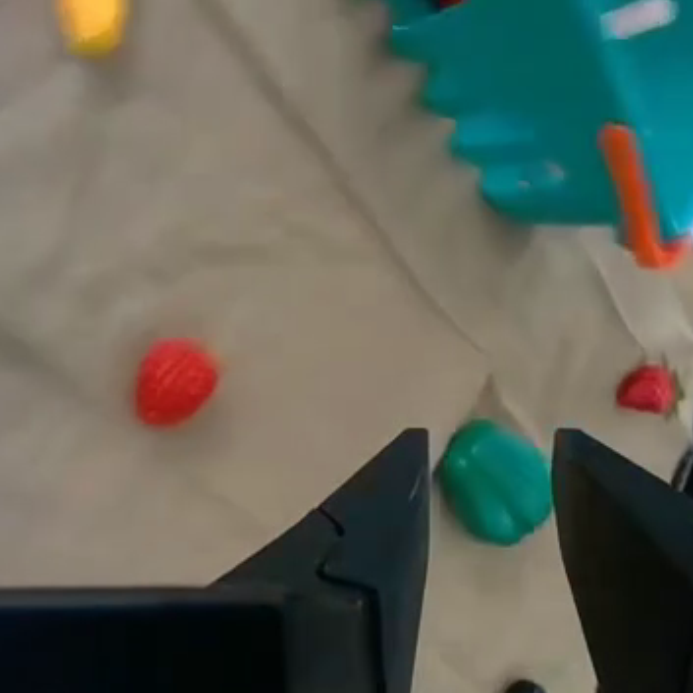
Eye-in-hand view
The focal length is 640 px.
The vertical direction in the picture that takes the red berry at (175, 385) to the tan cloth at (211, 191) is up.
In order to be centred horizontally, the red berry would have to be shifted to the right.
